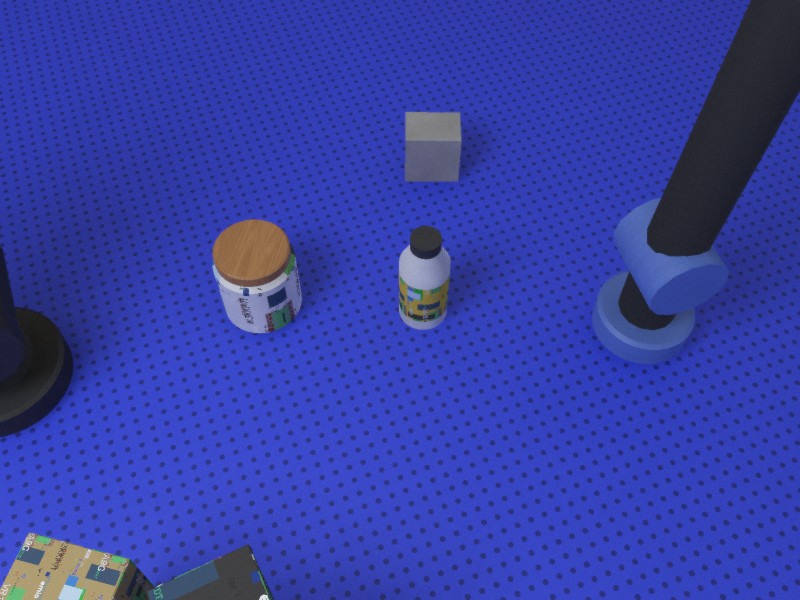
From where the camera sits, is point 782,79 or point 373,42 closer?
point 782,79

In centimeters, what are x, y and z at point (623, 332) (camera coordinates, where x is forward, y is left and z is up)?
(81.3, -22.0, -3.2)

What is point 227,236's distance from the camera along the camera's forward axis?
0.80 m

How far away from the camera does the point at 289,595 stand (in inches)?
27.72

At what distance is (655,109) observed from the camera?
104.2 centimetres

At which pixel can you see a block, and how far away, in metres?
(432, 146), 0.924 metres

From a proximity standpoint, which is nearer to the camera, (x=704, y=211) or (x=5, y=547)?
(x=704, y=211)

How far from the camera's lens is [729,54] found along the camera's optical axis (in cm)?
58.1

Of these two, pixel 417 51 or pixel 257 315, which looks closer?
pixel 257 315

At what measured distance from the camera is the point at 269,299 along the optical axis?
0.80 meters

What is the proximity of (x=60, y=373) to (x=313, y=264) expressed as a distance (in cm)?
27.8

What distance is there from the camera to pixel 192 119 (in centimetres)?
103.0

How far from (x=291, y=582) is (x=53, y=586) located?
0.24 m

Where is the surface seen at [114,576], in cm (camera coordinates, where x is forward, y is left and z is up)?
(51.0, 17.6, -17.1)

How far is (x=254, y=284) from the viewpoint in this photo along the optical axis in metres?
0.78

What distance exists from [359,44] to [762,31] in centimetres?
66.2

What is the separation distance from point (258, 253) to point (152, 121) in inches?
13.51

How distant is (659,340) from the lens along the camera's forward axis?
31.80 inches
